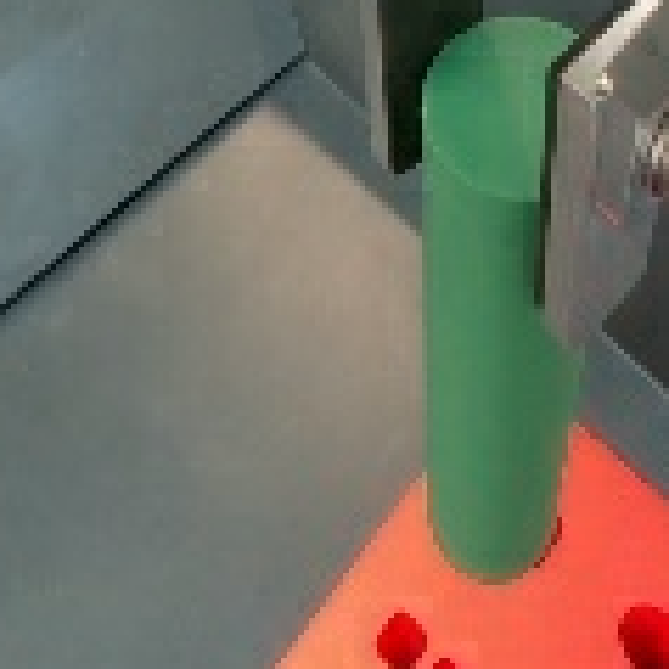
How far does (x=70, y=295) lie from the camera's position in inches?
21.44

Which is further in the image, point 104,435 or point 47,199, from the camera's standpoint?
point 47,199

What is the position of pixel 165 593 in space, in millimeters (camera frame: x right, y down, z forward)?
(-83, 98, 453)

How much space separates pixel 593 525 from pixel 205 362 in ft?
0.77

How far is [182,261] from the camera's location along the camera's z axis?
1.803 ft

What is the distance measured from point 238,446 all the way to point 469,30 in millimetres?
352

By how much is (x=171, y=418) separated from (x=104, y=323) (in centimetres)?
6.8

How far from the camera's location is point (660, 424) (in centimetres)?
46.4

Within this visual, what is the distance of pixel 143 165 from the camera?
574 millimetres

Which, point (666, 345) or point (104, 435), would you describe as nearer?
point (666, 345)

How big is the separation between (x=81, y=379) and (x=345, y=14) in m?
0.23

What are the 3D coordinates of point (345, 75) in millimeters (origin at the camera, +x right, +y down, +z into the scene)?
(9, -128, 589)

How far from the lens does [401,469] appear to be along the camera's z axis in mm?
473

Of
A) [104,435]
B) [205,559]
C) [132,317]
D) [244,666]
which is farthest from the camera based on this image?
[132,317]

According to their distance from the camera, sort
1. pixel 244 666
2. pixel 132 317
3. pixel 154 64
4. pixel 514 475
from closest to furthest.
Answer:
pixel 514 475 < pixel 244 666 < pixel 132 317 < pixel 154 64

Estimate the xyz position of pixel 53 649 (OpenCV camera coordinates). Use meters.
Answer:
(-0.135, 0.116, 0.446)

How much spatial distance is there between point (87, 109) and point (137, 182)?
43 mm

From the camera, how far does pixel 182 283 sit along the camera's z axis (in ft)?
1.77

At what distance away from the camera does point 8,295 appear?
0.54 m

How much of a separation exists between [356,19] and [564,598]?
0.986 ft

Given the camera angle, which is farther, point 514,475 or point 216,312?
point 216,312

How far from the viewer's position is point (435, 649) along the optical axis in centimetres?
37.2

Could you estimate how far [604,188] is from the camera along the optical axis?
0.393ft
